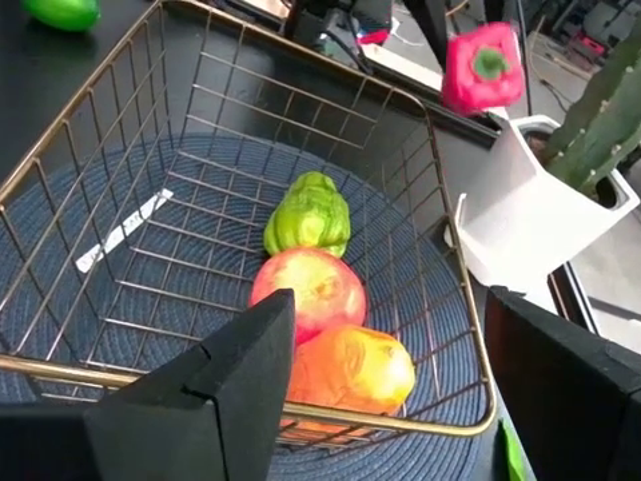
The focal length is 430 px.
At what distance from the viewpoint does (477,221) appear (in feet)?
1.365

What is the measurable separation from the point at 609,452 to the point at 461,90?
337mm

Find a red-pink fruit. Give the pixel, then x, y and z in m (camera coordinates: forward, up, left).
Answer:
[311,290], at (0.266, -0.030, 0.005)

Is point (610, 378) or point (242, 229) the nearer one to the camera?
point (610, 378)

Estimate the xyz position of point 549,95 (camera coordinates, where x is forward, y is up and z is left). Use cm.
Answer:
(339.8, 119.5, -188.6)

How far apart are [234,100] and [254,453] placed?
0.404 m

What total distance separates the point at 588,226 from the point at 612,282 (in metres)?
2.293

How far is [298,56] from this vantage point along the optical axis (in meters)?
0.592

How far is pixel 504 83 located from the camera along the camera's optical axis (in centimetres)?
34.4

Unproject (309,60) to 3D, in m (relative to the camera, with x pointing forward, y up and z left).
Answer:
(0.589, 0.244, 0.014)

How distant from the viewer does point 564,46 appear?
462.1cm

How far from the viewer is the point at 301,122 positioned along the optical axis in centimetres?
50.0

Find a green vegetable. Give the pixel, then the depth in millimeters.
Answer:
(307, 213), 317 millimeters

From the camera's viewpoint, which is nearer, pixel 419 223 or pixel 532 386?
pixel 532 386

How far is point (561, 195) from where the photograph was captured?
1.139ft

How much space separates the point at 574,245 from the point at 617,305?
2148mm

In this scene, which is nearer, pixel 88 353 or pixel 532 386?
pixel 532 386

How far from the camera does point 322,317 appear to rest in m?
0.261

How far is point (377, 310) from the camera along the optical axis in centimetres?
36.3
